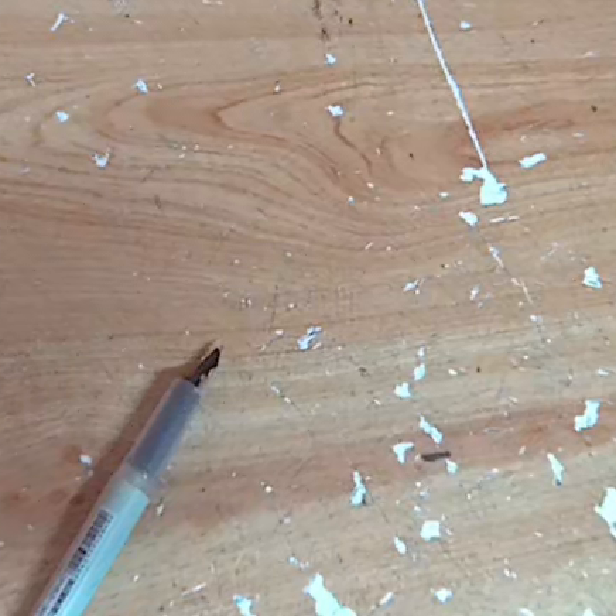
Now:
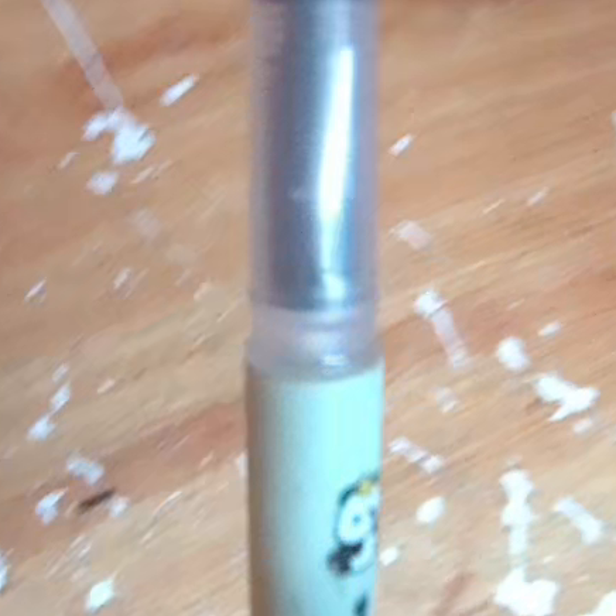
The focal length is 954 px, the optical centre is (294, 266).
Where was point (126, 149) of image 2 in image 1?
[489, 196]
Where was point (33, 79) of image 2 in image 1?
[428, 130]
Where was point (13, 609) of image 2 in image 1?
[366, 520]
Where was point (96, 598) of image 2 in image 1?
[427, 531]
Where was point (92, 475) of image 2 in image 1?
[435, 437]
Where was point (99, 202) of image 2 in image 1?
[464, 232]
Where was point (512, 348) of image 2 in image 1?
out of view
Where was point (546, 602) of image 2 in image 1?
out of view
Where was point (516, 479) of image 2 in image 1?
out of view
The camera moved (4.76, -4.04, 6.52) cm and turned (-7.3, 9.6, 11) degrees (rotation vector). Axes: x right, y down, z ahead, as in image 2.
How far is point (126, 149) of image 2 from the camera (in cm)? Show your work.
Match in image 1: (489, 196)
Lens distortion: small, but non-square pixels can throw off triangulation
Depth by eye ≈ 25.6 cm
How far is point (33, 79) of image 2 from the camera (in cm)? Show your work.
Match in image 1: (428, 130)
Lens distortion: small, but non-square pixels can throw off triangulation
Depth by eye ≈ 25.2 cm
